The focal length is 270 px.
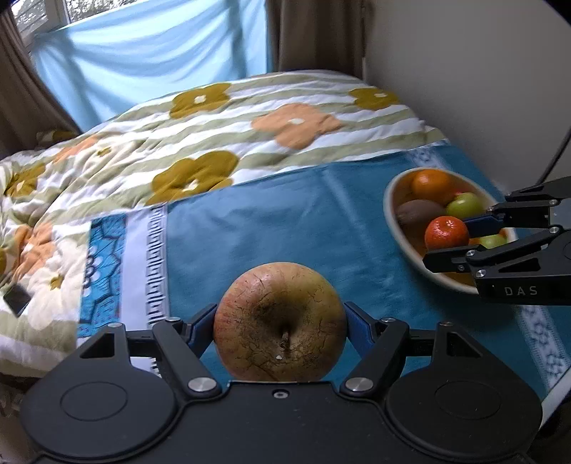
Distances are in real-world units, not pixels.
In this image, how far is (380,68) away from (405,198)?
47.83 inches

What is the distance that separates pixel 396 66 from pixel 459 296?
4.059 feet

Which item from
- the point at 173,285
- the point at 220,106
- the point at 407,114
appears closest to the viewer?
the point at 173,285

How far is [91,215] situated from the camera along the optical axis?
64.9 cm

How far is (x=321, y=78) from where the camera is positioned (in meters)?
1.051

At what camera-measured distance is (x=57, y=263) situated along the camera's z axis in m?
0.551

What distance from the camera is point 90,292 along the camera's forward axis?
0.274 meters

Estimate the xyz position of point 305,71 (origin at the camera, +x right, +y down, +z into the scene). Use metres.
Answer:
(0.123, -0.881, 1.120)

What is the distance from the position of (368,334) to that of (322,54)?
5.106ft

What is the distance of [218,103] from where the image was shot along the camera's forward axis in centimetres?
93.8

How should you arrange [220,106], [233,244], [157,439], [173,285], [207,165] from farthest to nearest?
[220,106] → [207,165] → [233,244] → [173,285] → [157,439]

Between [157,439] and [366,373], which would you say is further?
[366,373]

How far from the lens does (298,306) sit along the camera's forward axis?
12.2cm

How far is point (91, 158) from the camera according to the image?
77.6 centimetres

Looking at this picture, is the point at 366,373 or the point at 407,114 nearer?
the point at 366,373

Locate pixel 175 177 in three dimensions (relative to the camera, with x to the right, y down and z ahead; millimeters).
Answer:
(-298, -196, 693)

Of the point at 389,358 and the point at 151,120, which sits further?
the point at 151,120

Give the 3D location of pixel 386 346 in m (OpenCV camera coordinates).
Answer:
(0.035, 0.033, 0.081)

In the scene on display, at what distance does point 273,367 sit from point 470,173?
46.4cm

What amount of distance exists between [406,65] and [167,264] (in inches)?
50.45

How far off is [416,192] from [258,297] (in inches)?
11.33

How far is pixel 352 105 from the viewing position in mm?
893

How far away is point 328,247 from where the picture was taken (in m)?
0.304
